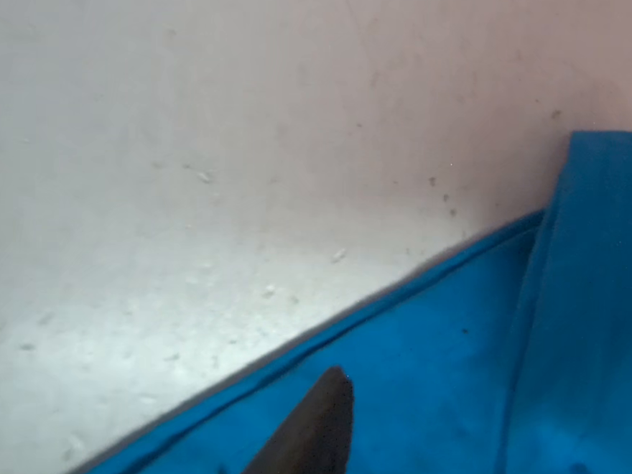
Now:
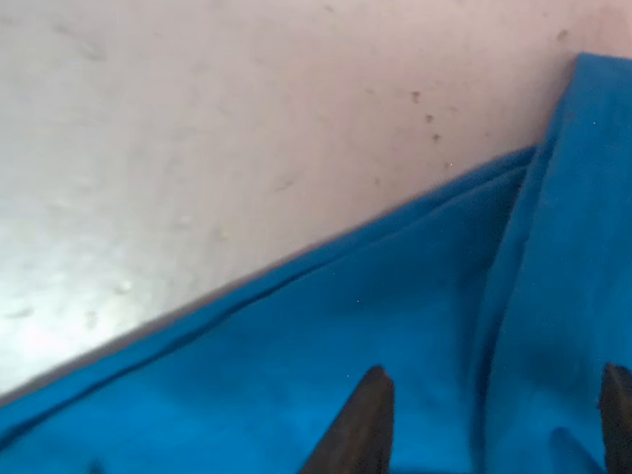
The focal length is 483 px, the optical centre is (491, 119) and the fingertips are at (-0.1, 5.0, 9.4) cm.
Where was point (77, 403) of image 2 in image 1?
[208, 421]
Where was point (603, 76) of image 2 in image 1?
[593, 149]
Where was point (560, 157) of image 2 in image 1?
[562, 223]
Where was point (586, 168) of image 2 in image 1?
[585, 230]
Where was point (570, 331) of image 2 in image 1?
[584, 377]
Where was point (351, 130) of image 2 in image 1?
[383, 213]
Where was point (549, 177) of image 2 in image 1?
[553, 241]
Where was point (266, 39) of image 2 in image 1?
[316, 154]
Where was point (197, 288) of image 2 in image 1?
[282, 338]
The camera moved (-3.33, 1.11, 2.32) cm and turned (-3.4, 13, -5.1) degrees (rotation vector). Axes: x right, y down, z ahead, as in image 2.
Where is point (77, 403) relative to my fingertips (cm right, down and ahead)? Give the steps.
Same point in image 1: (208, 421)
Lens distortion: small, but non-square pixels can throw off triangulation
Estimated depth ~ 9.6 cm
Right of the camera ~ -8.2 cm
Down from the camera ~ 5.3 cm
From the fingertips = (right, down, depth) - fingertips = (-8.2, 5.3, 9.6) - (-0.1, 5.0, 9.4) = (-8.1, 0.3, 0.2) cm
Would closing now pinch that exact spot? no
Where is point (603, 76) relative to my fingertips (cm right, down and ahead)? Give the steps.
Same point in image 1: (593, 149)
Lens distortion: small
Corrected for the turn = (593, 149) rotated by (3.4, -13, 5.1) degrees = (480, 124)
Parallax in x = 480 - 603 = -123 px
Pixels from centre = 480 - 491 = -11 px
Depth = (focal length * move right - pixels from centre * move ahead) / parallax = (483 * (-3.33) - (-11) * 2.32) / (-123) = (-1608.39 - (-25.52)) / (-123) = -1582.87 / (-123) = 12.9 cm
Right of the camera = (x - centre x) * depth / focal length = (603 - 491) * 12.9 / 483 = 3.0 cm
Down from the camera = (y - centre y) * depth / focal length = (76 - 119) * 12.9 / 483 = -1.1 cm
From the fingertips = (right, down, depth) - fingertips = (3.0, -1.1, 12.9) - (-0.1, 5.0, 9.4) = (3.1, -6.1, 3.5) cm
Would closing now pinch that exact spot? no
